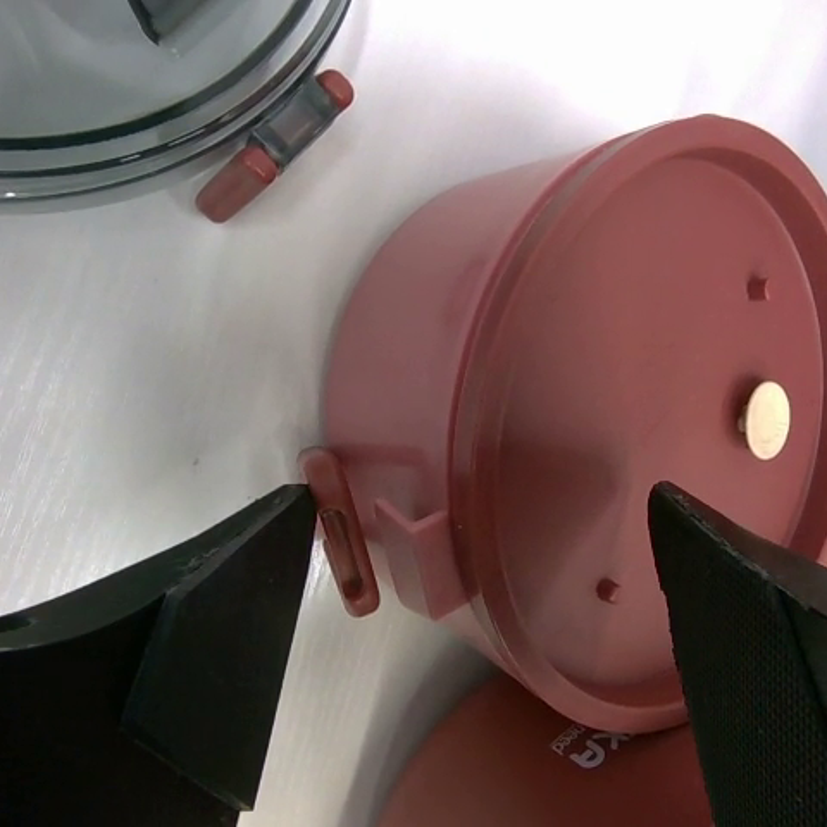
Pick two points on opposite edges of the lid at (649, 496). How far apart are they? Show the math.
True size ≈ 13.7 cm
Endpoints: (618, 727), (701, 118)
Apparent size = √((701 - 618)² + (727 - 118)²) = 615 px
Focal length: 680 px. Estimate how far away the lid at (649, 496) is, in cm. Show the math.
Distance from the camera = focal length × true size / apparent size = 680 × 13.7 / 615 = 15.1 cm
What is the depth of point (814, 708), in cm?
7.5
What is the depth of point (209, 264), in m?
0.158
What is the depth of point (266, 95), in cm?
12.6
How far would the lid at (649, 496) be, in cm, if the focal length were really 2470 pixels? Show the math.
Distance from the camera = focal length × true size / apparent size = 2470 × 13.7 / 615 = 55.0 cm
